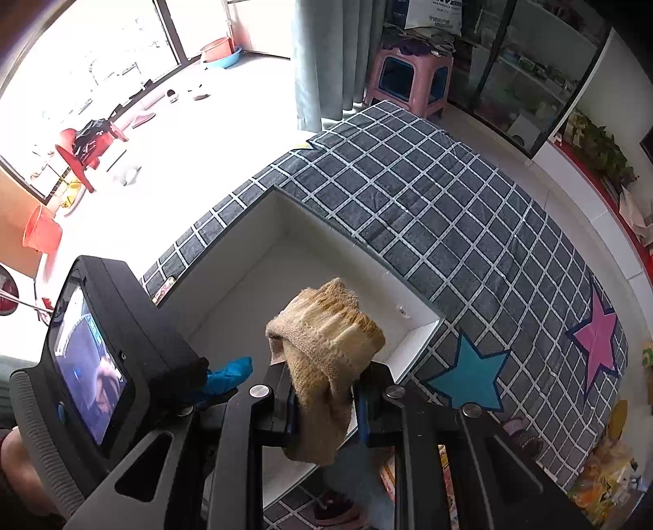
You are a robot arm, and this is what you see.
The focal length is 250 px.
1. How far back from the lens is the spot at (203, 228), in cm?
Around 32.7 cm.
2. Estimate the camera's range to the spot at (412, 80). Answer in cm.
Roughly 86.3 cm from the viewpoint.
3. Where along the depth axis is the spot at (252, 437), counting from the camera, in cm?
The spot at (252, 437) sits about 5.7 cm away.
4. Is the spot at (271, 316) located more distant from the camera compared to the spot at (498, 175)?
nope
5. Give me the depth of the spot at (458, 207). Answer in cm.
I'd say 32.6 cm.
